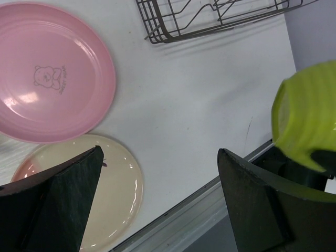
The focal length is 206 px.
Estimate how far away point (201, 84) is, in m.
0.447
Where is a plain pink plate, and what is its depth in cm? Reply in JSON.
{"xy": [52, 73], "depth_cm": 31.8}
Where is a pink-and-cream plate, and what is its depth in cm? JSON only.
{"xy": [118, 183], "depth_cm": 37.1}
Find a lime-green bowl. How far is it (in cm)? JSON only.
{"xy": [307, 115], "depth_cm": 17.6}
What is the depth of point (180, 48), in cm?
41.9
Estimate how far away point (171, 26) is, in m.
0.408
